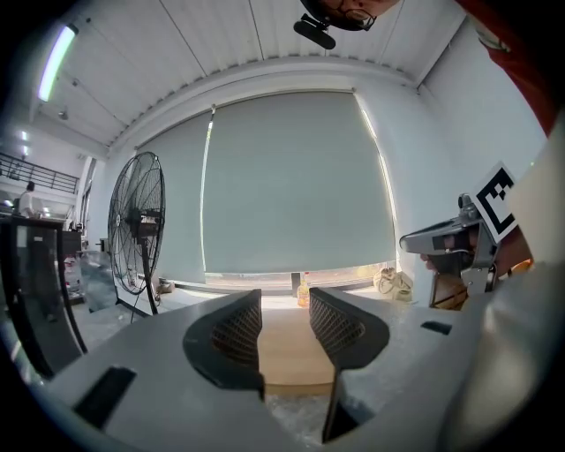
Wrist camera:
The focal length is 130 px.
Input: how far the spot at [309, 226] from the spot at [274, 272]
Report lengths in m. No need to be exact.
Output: It's about 0.47 meters.
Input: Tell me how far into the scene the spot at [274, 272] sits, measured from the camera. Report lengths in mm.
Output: Around 1040 millimeters.
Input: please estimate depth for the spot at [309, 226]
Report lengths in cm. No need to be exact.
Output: Close to 105 centimeters.
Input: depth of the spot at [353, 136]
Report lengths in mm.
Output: About 1084 millimeters.
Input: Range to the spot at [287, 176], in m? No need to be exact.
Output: Looks like 1.10 meters.
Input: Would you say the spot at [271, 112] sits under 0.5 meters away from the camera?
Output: no
